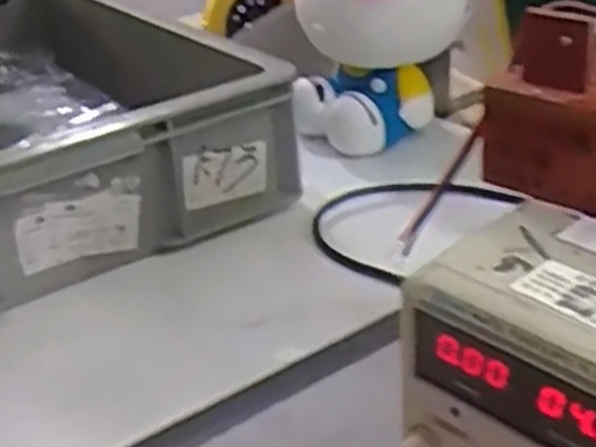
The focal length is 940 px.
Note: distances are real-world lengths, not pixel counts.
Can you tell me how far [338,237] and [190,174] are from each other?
13.0 cm

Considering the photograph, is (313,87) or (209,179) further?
(313,87)

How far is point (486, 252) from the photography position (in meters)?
0.429

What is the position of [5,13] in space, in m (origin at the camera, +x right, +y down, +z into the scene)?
(-0.362, -0.260, 1.141)

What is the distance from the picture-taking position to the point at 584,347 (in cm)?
36.5

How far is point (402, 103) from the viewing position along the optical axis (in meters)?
0.886

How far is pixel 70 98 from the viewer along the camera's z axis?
3.524ft

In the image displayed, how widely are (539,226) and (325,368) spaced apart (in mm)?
204

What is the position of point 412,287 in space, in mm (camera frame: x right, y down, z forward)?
(51, 28, 417)

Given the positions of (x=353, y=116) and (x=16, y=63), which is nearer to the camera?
(x=353, y=116)

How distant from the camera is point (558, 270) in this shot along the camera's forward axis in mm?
413

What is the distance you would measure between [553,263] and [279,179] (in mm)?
395

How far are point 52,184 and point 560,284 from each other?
1.287ft

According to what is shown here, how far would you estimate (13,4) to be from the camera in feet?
3.700

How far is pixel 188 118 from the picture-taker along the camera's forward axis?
2.301 ft

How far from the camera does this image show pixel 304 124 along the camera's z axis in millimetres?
910

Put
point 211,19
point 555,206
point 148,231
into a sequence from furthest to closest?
1. point 211,19
2. point 148,231
3. point 555,206

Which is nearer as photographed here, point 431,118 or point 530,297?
point 530,297

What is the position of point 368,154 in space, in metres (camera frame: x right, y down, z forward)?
(0.067, -0.066, 0.889)

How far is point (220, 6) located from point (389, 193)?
36.8 centimetres

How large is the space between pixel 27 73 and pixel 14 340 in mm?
574

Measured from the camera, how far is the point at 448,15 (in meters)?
0.848

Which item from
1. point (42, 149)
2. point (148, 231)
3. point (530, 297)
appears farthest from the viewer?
point (148, 231)
